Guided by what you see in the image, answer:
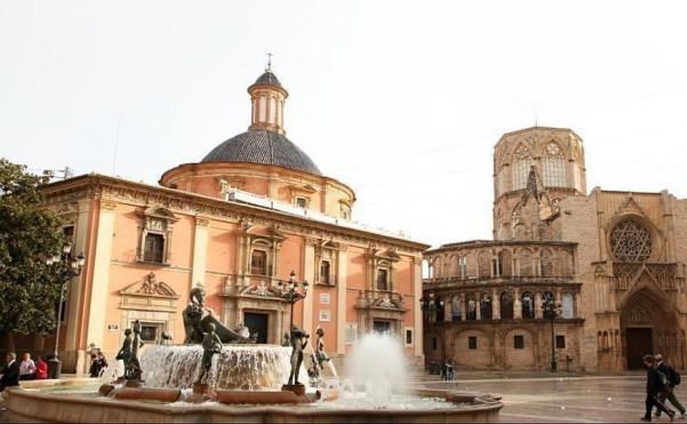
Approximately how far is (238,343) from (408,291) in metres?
23.5

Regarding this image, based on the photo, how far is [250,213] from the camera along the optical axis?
28.8 m

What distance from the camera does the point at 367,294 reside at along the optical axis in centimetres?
3334

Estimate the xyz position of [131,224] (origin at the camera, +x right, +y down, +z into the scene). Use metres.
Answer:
(-8.50, 0.52, 24.73)

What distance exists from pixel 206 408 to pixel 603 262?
127ft

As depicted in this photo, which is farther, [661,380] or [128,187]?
[128,187]

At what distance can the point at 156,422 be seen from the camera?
8195 mm

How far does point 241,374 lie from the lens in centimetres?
1198

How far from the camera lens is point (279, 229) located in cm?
2989

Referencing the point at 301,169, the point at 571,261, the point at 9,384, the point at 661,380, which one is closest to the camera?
the point at 661,380

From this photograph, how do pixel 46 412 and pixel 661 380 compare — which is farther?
pixel 661 380

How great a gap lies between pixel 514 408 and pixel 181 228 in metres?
17.3

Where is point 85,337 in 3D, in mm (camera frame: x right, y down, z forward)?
(-9501, 4604, 22641)

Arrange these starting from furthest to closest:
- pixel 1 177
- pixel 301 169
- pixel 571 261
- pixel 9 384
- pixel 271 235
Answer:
pixel 571 261 > pixel 301 169 > pixel 271 235 > pixel 1 177 > pixel 9 384

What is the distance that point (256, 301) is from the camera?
28.1 meters

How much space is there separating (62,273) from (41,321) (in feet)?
8.39

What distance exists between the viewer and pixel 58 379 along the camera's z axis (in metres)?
17.3

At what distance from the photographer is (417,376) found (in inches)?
1243

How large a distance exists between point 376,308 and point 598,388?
1354cm

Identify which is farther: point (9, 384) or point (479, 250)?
point (479, 250)

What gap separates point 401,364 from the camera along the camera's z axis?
33.7 meters

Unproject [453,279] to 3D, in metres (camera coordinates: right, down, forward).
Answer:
(7.85, 4.80, 43.81)

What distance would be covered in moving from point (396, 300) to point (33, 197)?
1938cm
